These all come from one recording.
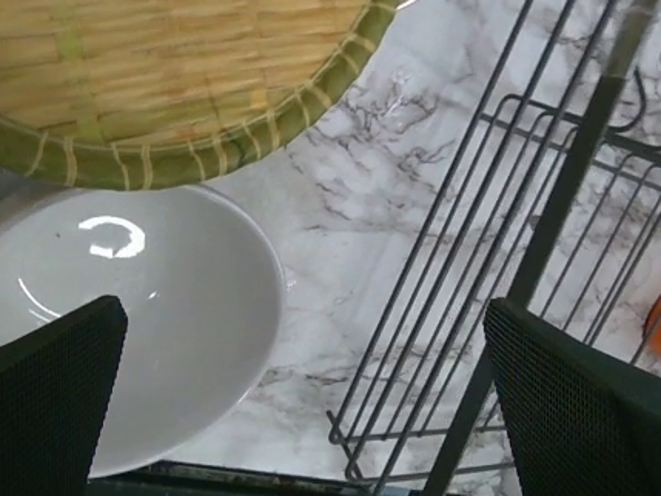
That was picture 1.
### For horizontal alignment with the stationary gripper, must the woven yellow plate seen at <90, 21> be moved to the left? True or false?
false

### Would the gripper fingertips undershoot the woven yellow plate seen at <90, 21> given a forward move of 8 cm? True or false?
false

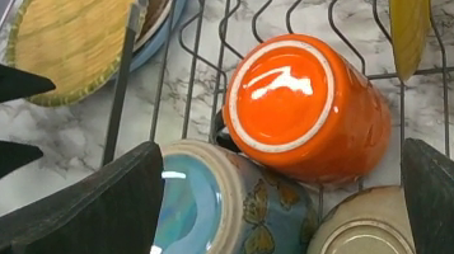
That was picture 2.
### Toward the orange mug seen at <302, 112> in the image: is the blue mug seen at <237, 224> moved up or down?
up

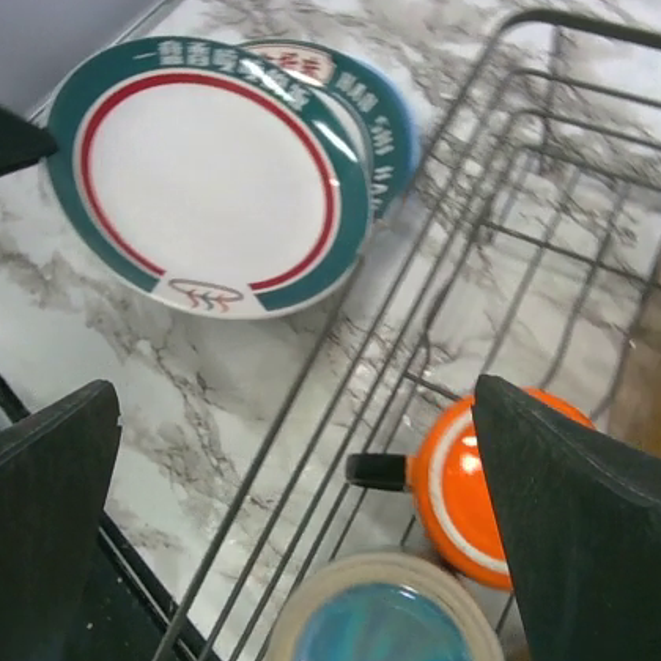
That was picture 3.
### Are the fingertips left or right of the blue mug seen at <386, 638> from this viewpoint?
left

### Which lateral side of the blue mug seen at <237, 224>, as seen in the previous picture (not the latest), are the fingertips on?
right

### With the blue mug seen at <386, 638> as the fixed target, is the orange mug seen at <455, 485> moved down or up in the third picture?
down

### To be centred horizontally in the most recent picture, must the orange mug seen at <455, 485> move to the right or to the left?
left

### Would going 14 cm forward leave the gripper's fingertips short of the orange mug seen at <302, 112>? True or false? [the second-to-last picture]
false

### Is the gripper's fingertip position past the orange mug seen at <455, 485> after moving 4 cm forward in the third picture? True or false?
true

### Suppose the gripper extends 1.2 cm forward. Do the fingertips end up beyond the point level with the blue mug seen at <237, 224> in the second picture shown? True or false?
false

